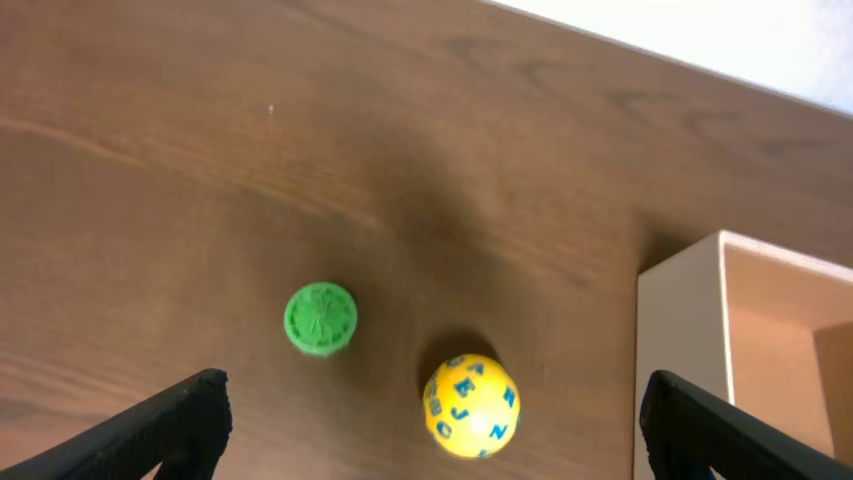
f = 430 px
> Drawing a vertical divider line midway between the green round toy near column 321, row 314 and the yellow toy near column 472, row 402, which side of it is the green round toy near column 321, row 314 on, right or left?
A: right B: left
B
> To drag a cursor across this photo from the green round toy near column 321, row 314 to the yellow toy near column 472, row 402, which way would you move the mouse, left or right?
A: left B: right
B
